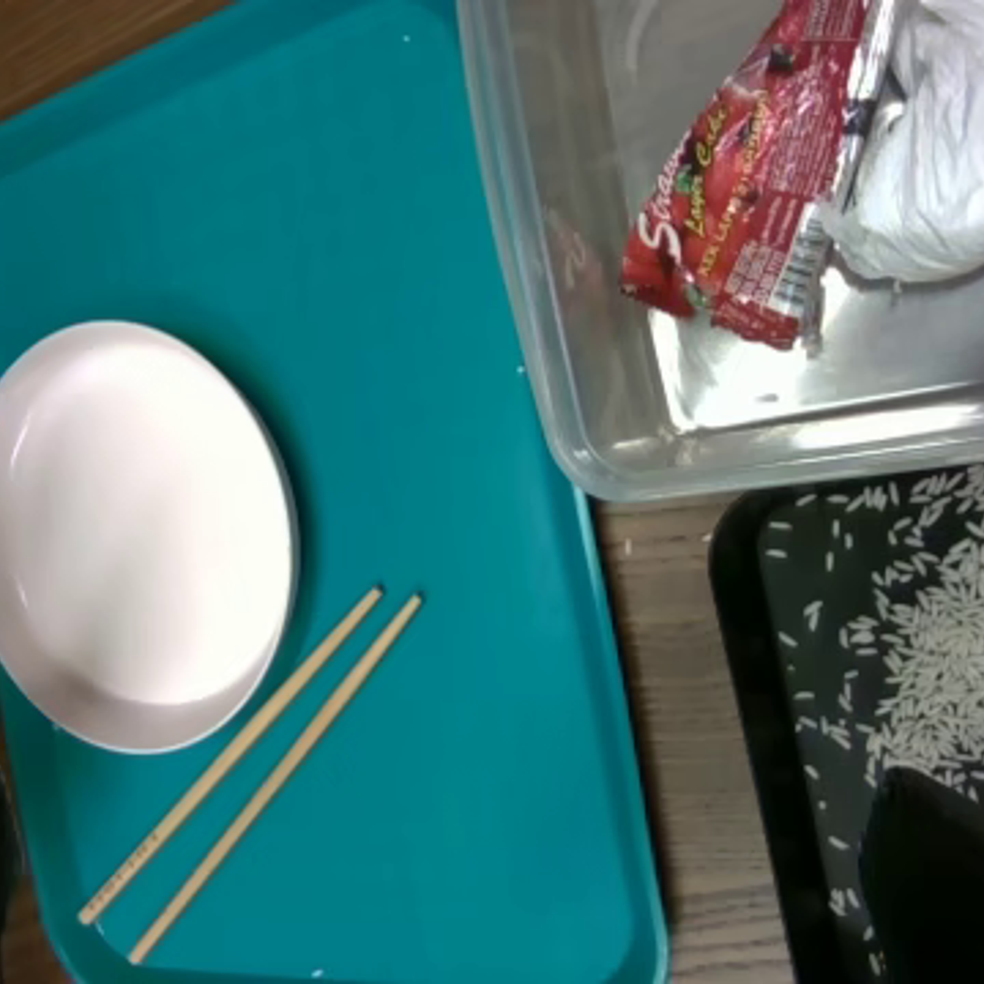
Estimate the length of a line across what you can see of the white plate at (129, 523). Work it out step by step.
Actual span ~ 18.9 cm
Edges: (128, 323), (128, 750)
Apparent span = 750 - 323 = 427 px
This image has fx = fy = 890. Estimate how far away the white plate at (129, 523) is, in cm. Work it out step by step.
Depth = focal length * actual span / apparent span = 890 * 18.9 / 427 = 39.4 cm
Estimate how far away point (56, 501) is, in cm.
42.1
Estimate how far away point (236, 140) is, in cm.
36.8
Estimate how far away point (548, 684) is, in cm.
32.9
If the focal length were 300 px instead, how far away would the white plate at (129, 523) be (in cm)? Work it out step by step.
Depth = focal length * actual span / apparent span = 300 * 18.9 / 427 = 13.3 cm
